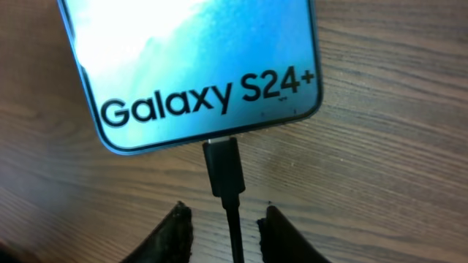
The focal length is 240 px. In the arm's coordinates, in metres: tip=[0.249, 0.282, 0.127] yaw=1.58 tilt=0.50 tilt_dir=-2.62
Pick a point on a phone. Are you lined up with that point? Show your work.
Phone: pixel (199, 68)
Spot straight below the gripper: (231, 217)
Offset right in the picture ≈ -0.005 m
Offset up in the picture ≈ 0.054 m
Picture right, in the arm's axes = (cos(yaw), sin(yaw)) = (cos(1.58), sin(1.58)) = (-0.009, 1.000)
Picture up, in the arm's axes = (-sin(yaw), cos(yaw)) = (-1.000, -0.009)
Move = offset right × picture right + offset up × picture up = -0.005 × (-0.009, 1.000) + 0.054 × (-1.000, -0.009) = (-0.054, -0.005) m
New position = tip + move = (0.249, 0.282) + (-0.054, -0.005) = (0.195, 0.277) m
Length of the move = √((-0.054)² + (-0.005)²) = 0.054 m
Lined up (within 0.02 m)? 0.054 ≥ 0.02, so no
